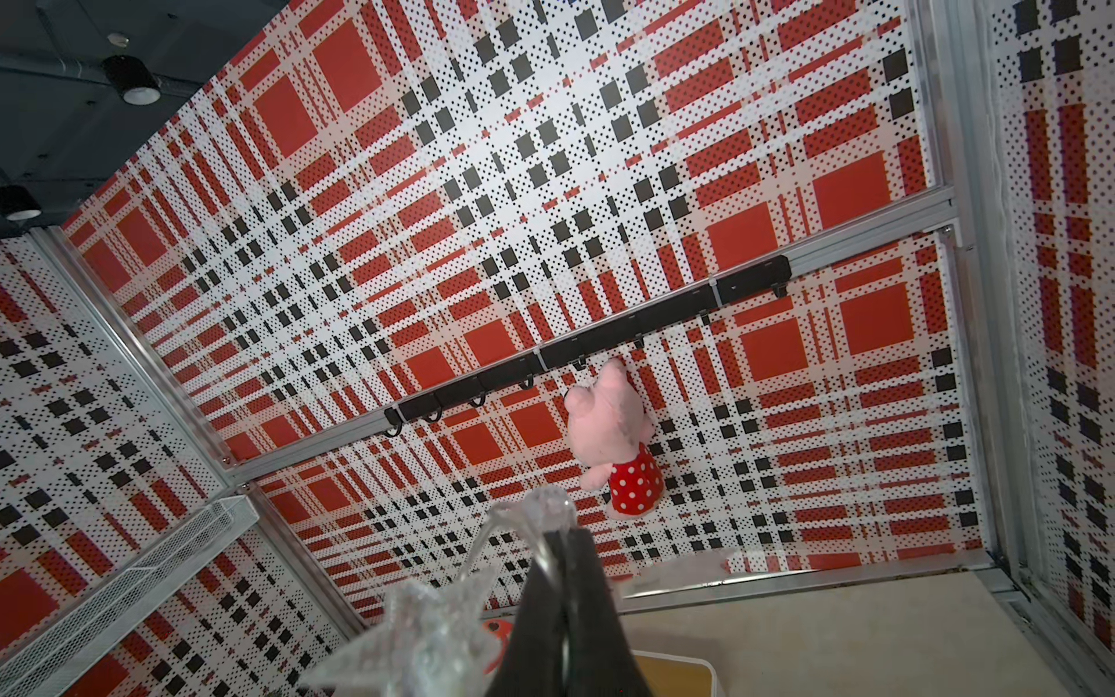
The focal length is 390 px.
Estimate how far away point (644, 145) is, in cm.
44.6
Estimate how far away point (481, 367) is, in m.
0.575
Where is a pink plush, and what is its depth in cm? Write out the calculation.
Pixel: (610, 422)
Edge pixels: (595, 383), (635, 516)
Size in the image = √((635 − 595)² + (516 − 383)²) = 139 px
Physical size ≈ 17.6 cm
Distance from the camera = focal length × physical size ÷ size in the image = 390 × 17.6 ÷ 139 = 49.4 cm
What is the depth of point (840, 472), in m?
0.559
